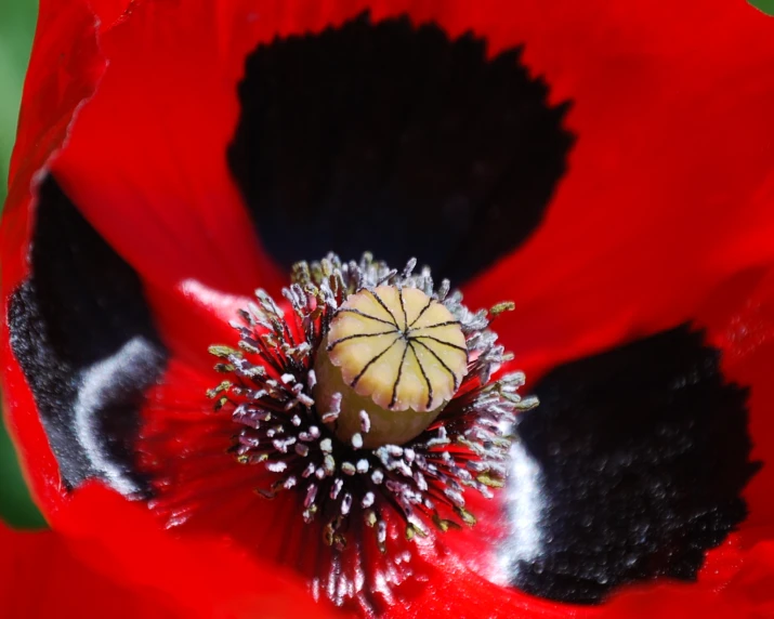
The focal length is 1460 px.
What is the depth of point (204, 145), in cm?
13.1
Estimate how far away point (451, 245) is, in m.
0.143
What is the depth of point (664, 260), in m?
0.135
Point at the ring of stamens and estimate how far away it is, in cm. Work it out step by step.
Location: (355, 463)
Edges: (212, 346), (504, 466)
Apparent size = sqrt((504 - 212)**2 + (466 - 346)**2) = 316 px
True size ~ 2.8 cm
Distance from the camera = focal length * true size / apparent size = 1460 * 2.8 / 316 = 12.9 cm
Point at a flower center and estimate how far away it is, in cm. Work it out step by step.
Location: (388, 366)
Edges: (342, 439), (429, 297)
Apparent size = sqrt((429 - 342)**2 + (439 - 297)**2) = 167 px
True size ~ 1.4 cm
Distance from the camera = focal length * true size / apparent size = 1460 * 1.4 / 167 = 12.2 cm
